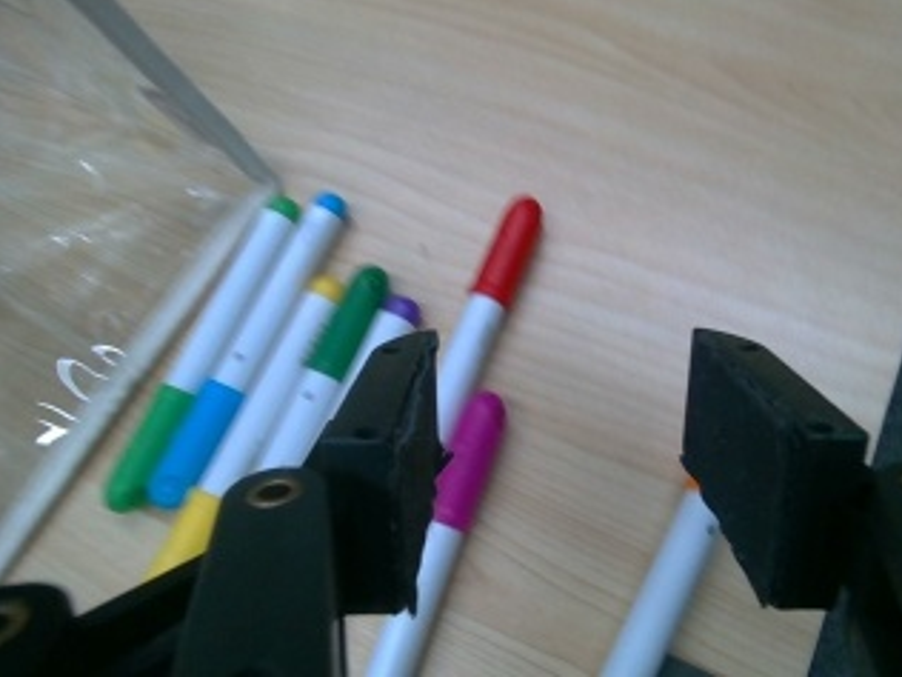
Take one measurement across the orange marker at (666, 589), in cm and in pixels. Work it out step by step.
Real size: about 1.4 cm
Edge pixels: (646, 580), (688, 599)
Apparent size = sqrt((688 - 646)^2 + (599 - 580)^2) = 46 px
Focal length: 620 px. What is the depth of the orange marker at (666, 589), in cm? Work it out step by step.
Distance from the camera = focal length * real size / apparent size = 620 * 1.4 / 46 = 18.9 cm
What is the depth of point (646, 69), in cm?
28.1
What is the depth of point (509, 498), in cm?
21.9
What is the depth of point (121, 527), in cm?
22.9
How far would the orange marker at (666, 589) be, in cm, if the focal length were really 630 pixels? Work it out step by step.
Distance from the camera = focal length * real size / apparent size = 630 * 1.4 / 46 = 19.2 cm
